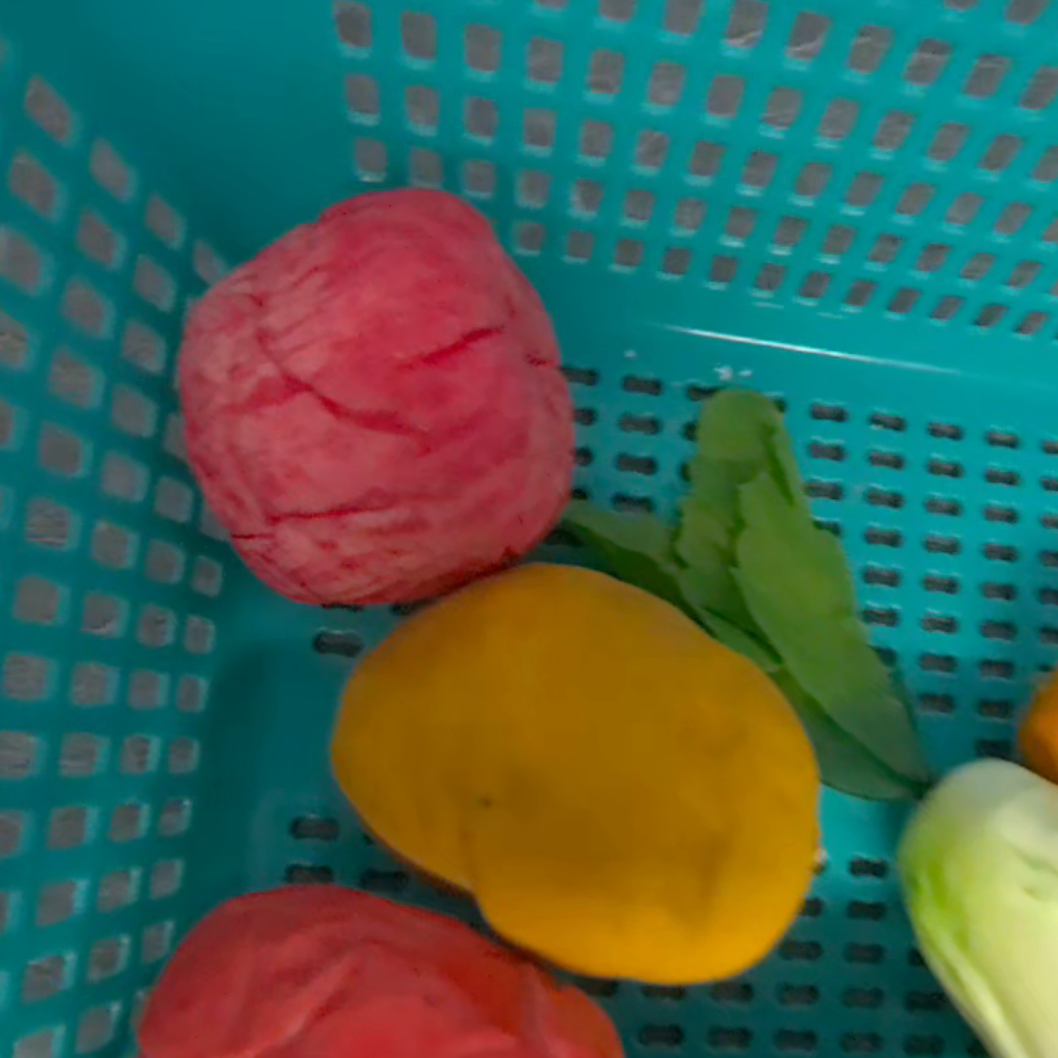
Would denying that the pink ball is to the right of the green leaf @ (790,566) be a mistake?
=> no
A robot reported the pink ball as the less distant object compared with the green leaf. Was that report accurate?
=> yes
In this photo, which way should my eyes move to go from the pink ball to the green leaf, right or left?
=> right
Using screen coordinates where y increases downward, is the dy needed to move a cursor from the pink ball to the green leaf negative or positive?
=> positive
